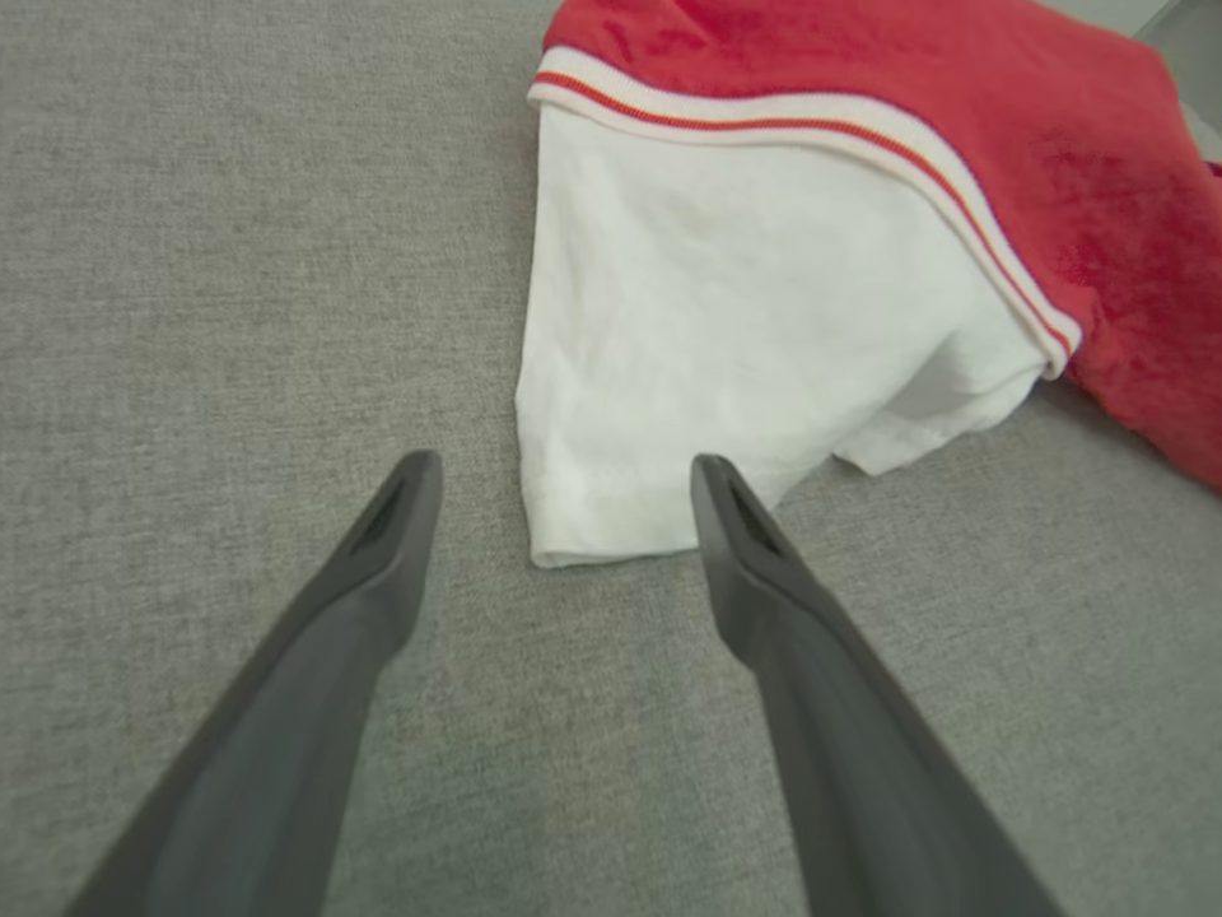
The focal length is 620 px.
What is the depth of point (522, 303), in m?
0.154
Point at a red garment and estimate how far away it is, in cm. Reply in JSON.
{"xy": [1155, 240], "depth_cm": 15.4}
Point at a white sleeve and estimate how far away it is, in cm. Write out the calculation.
Location: (770, 326)
Endpoints: (526, 333), (1033, 379)
Size in the image = √((1033 − 526)² + (379 − 333)²) = 509 px
Physical size ≈ 12.3 cm
Depth = focal length × physical size ÷ size in the image = 620 × 12.3 ÷ 509 = 15.0 cm
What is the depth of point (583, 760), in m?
0.117
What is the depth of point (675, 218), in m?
0.147
